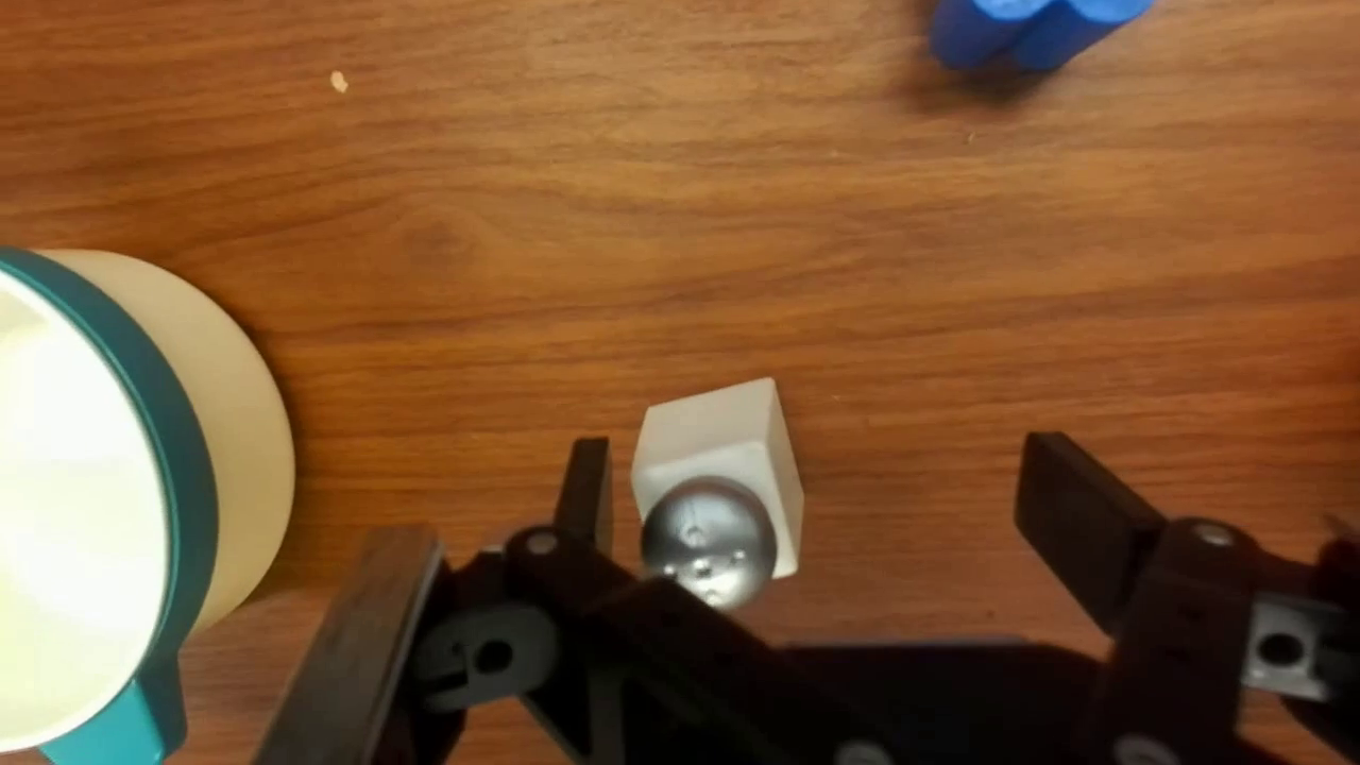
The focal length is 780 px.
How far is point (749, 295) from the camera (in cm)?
21.1
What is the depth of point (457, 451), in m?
0.229
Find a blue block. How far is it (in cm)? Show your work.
Location: (1055, 35)
Endpoints: (931, 35), (1107, 35)
Apparent size = 1107 - 931 = 176 px
Actual size ≈ 3.8 cm
Distance = focal length × actual size / apparent size = 780 × 3.8 / 176 = 16.8 cm
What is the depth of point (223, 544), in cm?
19.3
